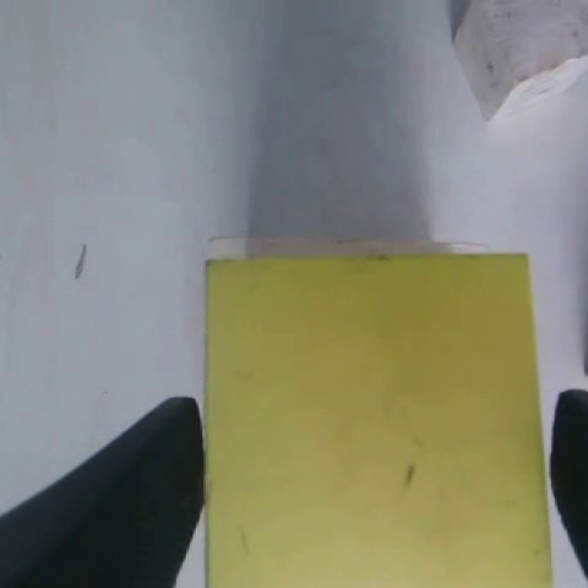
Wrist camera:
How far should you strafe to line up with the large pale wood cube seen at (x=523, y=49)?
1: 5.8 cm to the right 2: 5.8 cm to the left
1

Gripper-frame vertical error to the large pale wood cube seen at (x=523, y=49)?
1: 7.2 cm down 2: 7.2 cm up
2

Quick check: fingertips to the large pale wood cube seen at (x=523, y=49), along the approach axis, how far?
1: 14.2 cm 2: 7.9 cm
1

